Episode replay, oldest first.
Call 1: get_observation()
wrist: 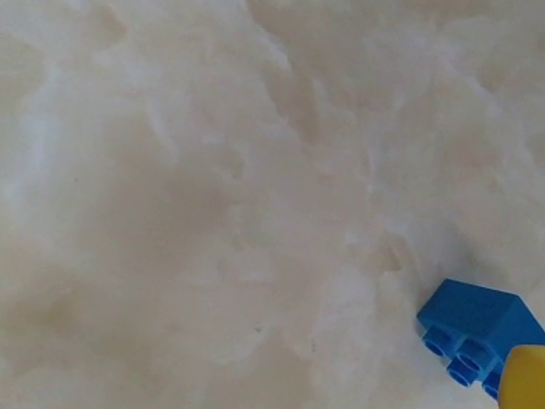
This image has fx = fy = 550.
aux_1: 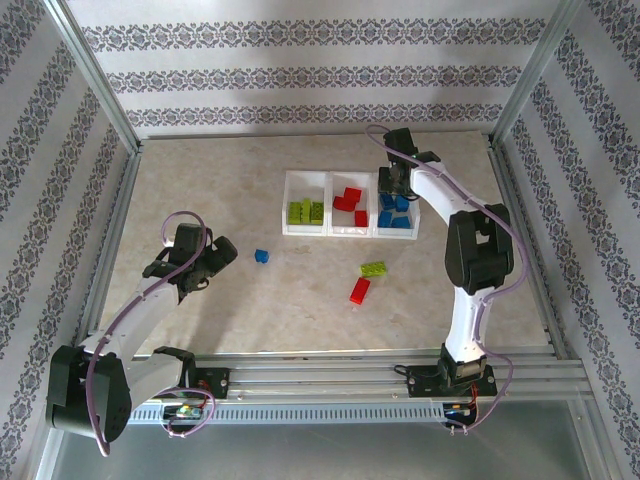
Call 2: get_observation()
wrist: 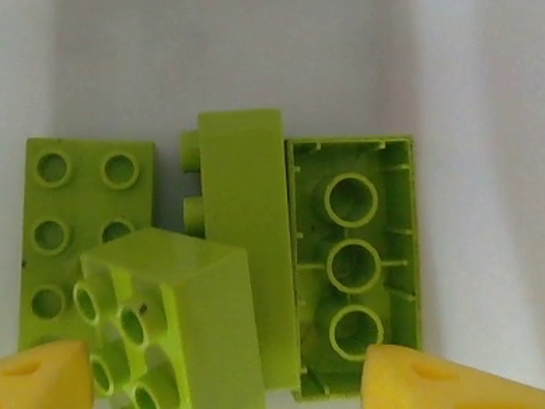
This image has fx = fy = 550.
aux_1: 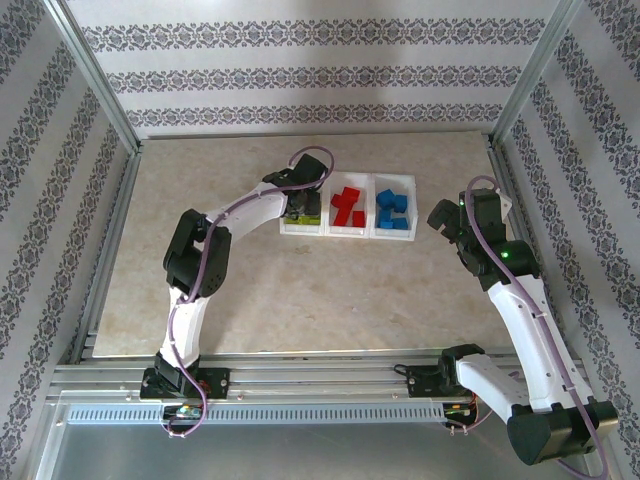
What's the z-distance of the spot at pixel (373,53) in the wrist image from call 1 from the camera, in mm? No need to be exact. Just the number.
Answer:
193
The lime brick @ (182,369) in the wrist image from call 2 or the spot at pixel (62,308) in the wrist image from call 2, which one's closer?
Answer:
lime brick @ (182,369) in the wrist image from call 2
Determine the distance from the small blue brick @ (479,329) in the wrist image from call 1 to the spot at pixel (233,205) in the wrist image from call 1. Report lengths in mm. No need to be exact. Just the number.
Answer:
87
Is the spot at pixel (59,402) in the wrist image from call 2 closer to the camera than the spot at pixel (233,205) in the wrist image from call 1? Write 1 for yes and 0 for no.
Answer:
1
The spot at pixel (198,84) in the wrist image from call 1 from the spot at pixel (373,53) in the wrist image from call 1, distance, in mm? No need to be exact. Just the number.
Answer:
66
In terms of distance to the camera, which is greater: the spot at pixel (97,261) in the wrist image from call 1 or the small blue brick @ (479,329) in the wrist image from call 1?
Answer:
small blue brick @ (479,329) in the wrist image from call 1
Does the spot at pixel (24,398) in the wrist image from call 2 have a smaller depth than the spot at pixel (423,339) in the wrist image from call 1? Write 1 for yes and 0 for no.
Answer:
1
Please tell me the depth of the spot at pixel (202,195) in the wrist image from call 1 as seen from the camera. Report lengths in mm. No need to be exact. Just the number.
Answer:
168
